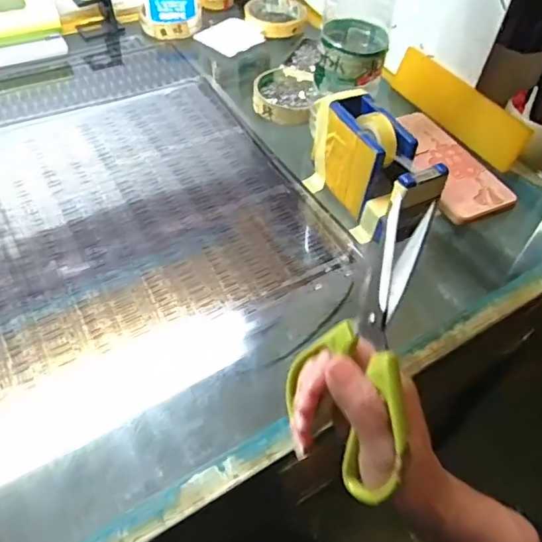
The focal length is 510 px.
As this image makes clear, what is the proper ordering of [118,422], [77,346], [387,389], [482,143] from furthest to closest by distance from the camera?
[482,143], [77,346], [118,422], [387,389]

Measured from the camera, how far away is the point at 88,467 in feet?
1.047

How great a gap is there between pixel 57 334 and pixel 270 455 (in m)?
0.181

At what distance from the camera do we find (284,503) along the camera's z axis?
46.6 cm

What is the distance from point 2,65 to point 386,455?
63.2 centimetres

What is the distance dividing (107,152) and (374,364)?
37.7cm

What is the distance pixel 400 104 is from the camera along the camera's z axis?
63.7 cm

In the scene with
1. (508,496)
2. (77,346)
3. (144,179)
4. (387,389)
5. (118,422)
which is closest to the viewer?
(387,389)

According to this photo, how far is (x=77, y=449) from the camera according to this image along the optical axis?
322 mm

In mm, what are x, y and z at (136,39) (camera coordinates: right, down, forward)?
(-180, -311, 682)

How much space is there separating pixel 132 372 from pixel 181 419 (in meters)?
0.051

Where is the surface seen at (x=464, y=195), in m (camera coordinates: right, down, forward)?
(0.191, -0.074, 0.500)

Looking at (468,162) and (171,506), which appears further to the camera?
(468,162)

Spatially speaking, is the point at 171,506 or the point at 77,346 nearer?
the point at 171,506

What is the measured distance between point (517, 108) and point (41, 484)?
58.0 centimetres

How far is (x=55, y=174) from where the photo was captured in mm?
496

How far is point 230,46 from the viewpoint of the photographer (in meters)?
0.705

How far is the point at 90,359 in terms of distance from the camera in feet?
1.215

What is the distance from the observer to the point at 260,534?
0.462 metres

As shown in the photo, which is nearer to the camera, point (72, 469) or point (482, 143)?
point (72, 469)

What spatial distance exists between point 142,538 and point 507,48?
1.979ft

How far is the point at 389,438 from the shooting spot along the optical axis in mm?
260

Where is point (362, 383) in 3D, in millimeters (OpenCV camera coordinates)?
(48, 58, 264)
